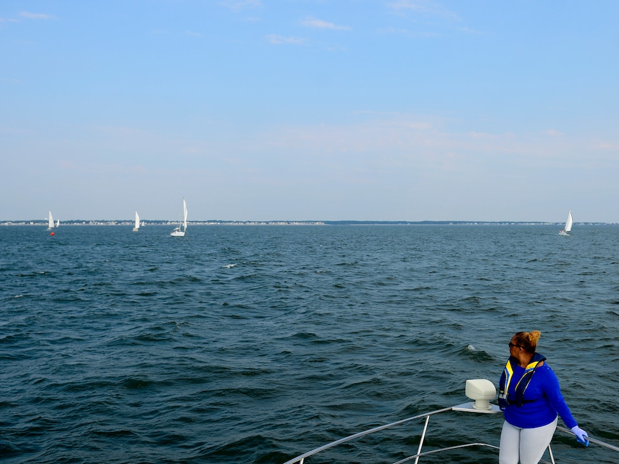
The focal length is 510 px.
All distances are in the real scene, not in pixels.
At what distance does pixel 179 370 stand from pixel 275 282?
74.1 feet

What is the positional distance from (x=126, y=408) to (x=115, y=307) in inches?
641

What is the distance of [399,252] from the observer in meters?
76.3

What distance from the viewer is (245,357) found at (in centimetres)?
1741

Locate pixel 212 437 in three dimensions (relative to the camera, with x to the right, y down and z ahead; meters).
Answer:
(-2.14, 4.55, 11.26)

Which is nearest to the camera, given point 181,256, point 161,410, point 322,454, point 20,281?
point 322,454

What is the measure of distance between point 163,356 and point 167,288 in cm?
1900

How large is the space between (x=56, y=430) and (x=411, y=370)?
9947mm

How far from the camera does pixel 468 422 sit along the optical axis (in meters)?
12.1

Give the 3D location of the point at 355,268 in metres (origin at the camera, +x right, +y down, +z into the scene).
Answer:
(4.49, 3.59, 50.18)

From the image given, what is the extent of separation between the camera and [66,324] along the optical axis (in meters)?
23.6

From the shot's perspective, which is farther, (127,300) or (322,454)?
(127,300)

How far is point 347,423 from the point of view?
1178cm

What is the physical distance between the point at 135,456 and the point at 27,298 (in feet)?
81.5

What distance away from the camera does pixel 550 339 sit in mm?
19540

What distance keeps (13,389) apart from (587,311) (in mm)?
24582

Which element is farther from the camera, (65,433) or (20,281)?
(20,281)

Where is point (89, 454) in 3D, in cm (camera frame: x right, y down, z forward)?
(-453, 459, 1049)

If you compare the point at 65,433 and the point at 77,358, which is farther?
the point at 77,358

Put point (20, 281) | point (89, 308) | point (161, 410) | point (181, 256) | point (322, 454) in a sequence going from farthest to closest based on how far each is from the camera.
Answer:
1. point (181, 256)
2. point (20, 281)
3. point (89, 308)
4. point (161, 410)
5. point (322, 454)

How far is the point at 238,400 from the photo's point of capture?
44.3 ft

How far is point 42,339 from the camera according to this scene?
20.4 meters

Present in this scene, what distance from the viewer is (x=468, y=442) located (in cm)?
1094
